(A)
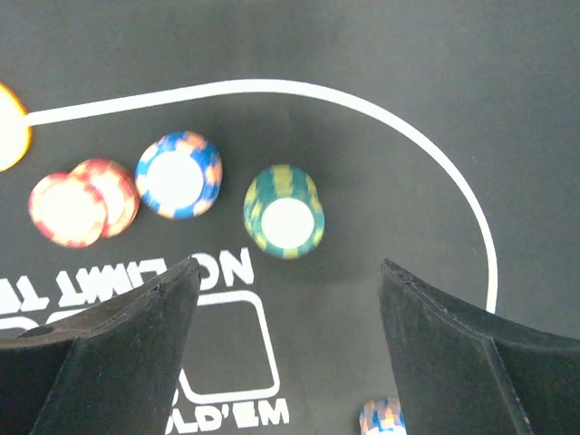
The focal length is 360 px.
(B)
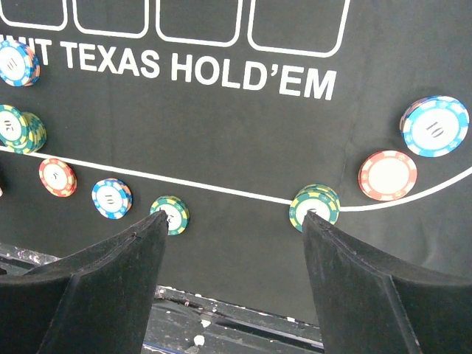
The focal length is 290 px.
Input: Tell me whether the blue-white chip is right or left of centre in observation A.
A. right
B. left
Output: B
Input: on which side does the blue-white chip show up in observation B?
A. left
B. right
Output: B
